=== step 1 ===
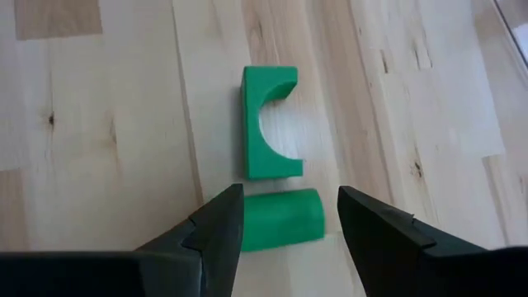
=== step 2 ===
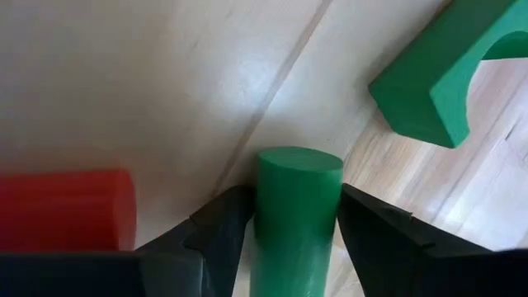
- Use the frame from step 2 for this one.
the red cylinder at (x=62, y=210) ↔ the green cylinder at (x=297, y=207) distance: 2.4 inches
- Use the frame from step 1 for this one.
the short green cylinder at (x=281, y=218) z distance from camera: 5.4 inches
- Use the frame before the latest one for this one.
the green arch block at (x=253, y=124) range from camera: 5.5 inches
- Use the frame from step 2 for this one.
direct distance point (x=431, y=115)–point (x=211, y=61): 3.0 inches
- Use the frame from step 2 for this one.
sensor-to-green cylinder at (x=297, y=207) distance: 3.3 inches
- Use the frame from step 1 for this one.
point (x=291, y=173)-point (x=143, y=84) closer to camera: point (x=291, y=173)
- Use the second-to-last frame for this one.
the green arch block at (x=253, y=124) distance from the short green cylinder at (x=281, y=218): 2.0 inches
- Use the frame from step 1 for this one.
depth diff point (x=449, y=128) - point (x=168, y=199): 1.3 inches
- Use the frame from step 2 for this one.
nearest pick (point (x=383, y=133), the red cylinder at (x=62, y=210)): the red cylinder at (x=62, y=210)
